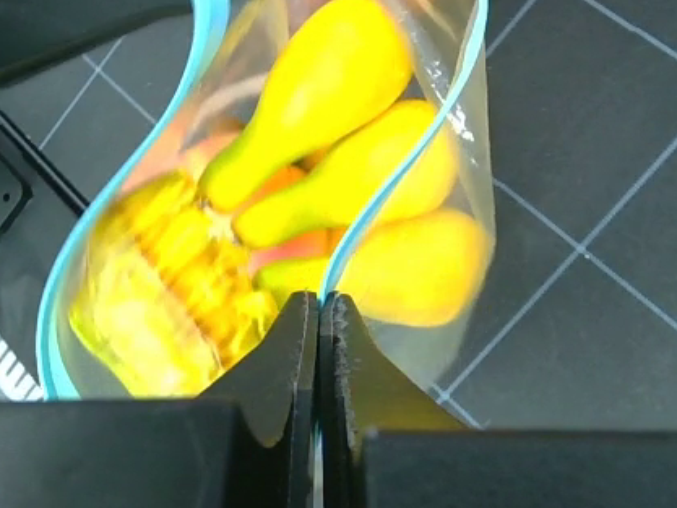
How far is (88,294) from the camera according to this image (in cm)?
15.2

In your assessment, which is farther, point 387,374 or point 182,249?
point 182,249

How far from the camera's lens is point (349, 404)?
7.9 centimetres

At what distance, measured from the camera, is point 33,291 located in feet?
1.434

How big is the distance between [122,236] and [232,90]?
0.049 meters

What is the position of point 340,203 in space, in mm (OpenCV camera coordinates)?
(0, -13, 169)

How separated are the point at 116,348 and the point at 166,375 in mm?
15

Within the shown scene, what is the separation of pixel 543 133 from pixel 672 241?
86mm

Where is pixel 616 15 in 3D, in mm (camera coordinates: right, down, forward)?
(149, -128, 336)

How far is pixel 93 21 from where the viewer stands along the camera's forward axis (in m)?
0.122

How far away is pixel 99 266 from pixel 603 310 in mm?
268

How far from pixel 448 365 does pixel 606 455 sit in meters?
0.330

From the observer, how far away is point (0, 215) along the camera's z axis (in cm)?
44.0

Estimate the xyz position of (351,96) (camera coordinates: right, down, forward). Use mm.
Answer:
(3, -43, 171)

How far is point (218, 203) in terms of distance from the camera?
165 millimetres

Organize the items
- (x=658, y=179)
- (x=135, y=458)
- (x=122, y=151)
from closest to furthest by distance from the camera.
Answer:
(x=135, y=458)
(x=658, y=179)
(x=122, y=151)

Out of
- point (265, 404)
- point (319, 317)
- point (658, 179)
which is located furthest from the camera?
point (658, 179)

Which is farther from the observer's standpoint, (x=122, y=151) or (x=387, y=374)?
(x=122, y=151)

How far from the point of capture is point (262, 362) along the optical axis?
0.314 ft

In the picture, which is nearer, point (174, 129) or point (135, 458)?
point (135, 458)

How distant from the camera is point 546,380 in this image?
0.340m

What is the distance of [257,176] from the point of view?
0.167 m
